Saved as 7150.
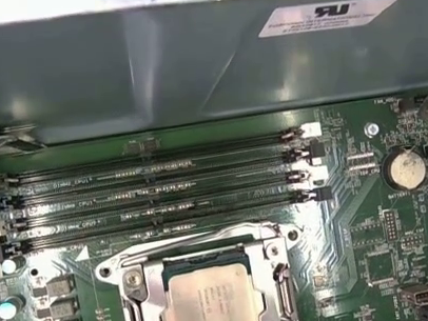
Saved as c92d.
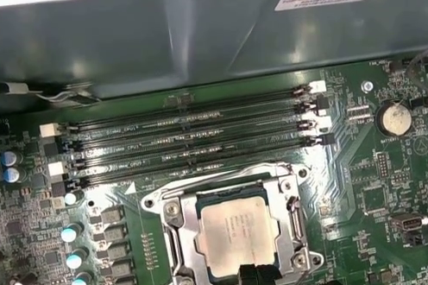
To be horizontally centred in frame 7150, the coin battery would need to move left.
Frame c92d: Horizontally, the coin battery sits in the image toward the right.
